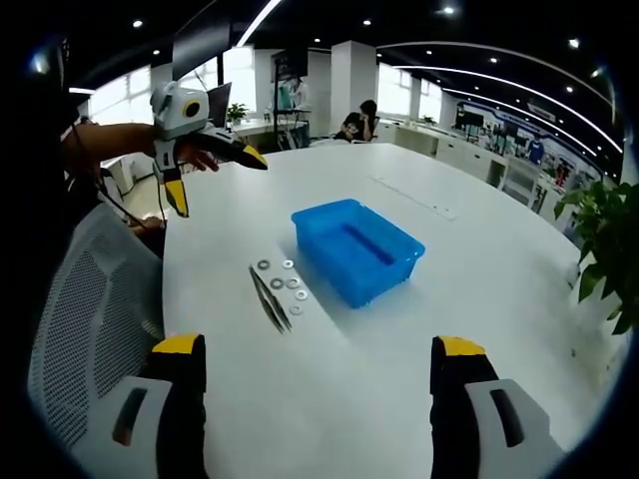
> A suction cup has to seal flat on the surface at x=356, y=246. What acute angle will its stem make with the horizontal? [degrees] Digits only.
89
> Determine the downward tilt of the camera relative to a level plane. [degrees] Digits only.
37
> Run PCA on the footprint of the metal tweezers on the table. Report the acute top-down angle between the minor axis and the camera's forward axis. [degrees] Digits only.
58
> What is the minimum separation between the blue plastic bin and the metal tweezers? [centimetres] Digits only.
6.6
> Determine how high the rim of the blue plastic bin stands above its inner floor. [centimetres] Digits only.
5.1
